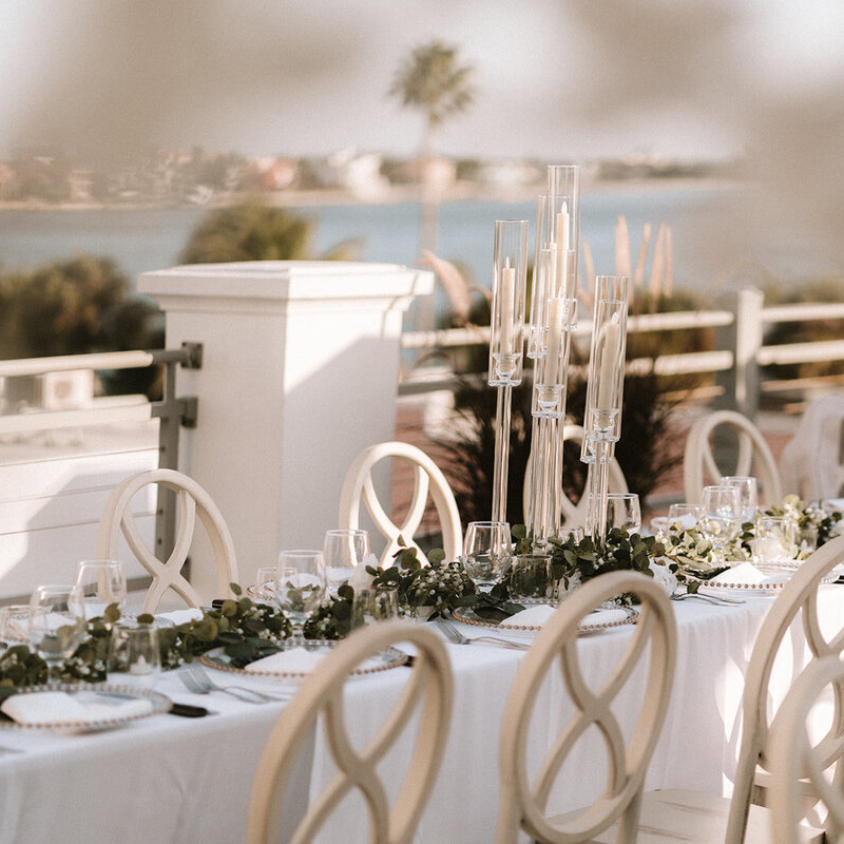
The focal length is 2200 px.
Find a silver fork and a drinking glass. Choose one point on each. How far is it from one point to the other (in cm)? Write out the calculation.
Silver fork: pixel (209, 686), depth ≈ 365.6 cm
Drinking glass: pixel (56, 626), depth ≈ 353.7 cm
Gap across the image ≈ 25.3 cm
Depth gap = 365.6 - 353.7 = 11.9 cm
Straight-line distance = sqrt(gap across the image^2 + depth gap^2) = sqrt(25.3^2 + 11.9^2) = 28.0 cm
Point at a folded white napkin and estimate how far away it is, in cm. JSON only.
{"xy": [70, 709], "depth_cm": 337.9}
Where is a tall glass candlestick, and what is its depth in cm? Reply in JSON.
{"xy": [505, 342], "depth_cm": 436.9}
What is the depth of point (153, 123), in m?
1.86
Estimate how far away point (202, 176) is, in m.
1.95
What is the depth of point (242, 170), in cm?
193.9
